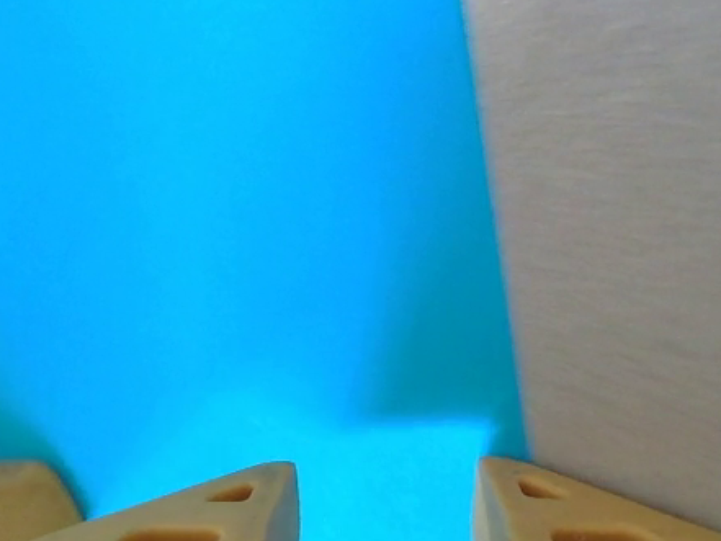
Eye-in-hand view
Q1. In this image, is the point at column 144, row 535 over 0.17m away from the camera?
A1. No

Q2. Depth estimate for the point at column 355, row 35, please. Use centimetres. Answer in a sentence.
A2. The z-distance from the camera to the point at column 355, row 35 is 8cm.

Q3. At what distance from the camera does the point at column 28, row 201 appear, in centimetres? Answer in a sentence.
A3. The camera is separated from the point at column 28, row 201 by 10cm.

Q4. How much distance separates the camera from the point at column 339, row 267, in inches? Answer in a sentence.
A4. The point at column 339, row 267 lies at roughly 3in from the camera.

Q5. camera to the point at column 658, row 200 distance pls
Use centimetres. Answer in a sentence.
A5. Relative to the camera, the point at column 658, row 200 sits at a depth of 6cm.

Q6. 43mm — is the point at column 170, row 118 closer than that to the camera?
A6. No

